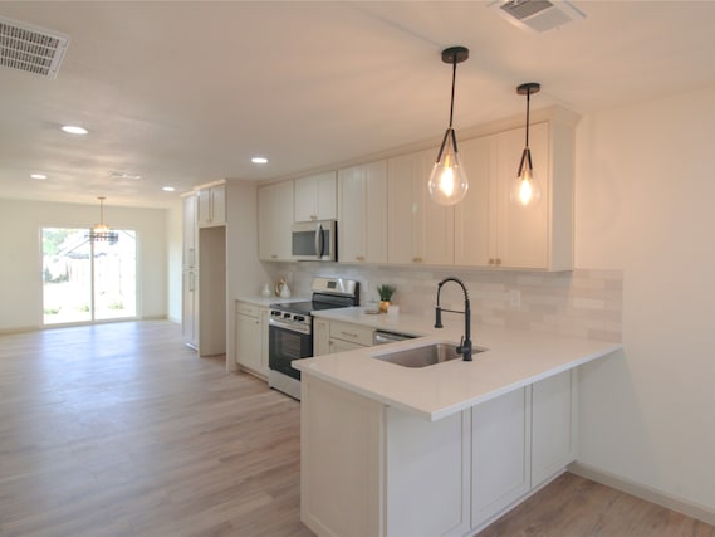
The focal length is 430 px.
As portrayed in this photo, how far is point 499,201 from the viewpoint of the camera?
2976 millimetres

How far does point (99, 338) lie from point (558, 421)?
7.23 m

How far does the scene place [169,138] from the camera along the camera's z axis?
11.0 ft

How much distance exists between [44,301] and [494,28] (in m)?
9.27

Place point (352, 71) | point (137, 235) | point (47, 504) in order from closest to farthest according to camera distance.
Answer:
point (352, 71)
point (47, 504)
point (137, 235)

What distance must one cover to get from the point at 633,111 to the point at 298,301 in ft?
12.1

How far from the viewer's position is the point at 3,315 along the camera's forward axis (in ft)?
25.0

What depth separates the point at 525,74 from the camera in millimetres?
2190

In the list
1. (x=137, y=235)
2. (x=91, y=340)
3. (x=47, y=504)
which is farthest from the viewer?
(x=137, y=235)

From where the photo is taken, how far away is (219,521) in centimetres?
240

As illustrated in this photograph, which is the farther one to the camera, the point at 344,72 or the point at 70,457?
the point at 70,457

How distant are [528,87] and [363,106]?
94cm

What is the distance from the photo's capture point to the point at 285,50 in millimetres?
1921

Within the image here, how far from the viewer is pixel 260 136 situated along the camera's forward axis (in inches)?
131

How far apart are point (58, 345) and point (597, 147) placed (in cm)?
771

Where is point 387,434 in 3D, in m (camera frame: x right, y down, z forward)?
(0.13, 0.71, 1.83)

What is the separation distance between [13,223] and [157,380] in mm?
5234

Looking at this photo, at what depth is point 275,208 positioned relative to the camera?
206 inches

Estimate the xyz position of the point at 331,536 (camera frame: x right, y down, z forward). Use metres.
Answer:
(-0.13, 1.34, 2.14)

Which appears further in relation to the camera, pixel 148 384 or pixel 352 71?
pixel 148 384

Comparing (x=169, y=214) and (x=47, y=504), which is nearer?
(x=47, y=504)

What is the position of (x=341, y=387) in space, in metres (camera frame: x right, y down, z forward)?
(-0.08, 0.57, 2.04)

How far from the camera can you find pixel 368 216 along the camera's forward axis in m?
4.01
